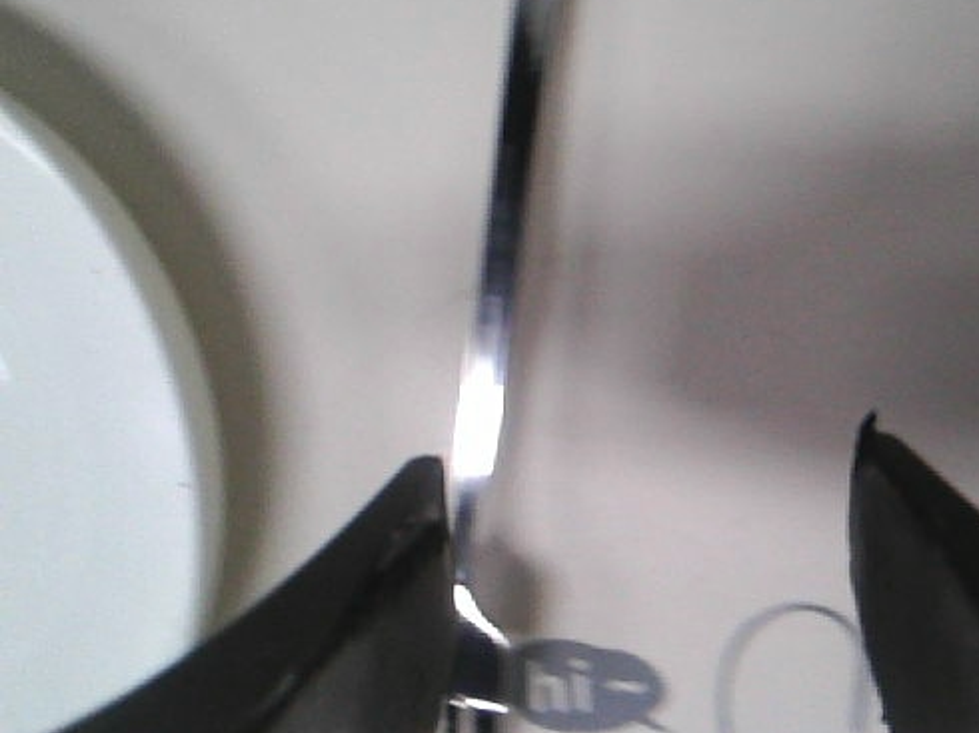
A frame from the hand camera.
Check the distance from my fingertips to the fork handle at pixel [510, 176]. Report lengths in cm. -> 7.2 centimeters
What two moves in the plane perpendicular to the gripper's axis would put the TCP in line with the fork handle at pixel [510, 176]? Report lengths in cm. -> 2.4 centimeters to the left, 2.4 centimeters up
